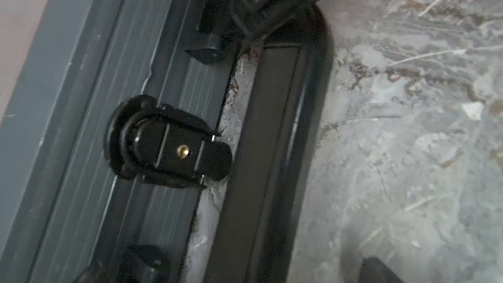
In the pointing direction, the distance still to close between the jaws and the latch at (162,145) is 41 millimetres.
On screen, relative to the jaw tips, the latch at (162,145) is higher.
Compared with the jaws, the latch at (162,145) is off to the left.
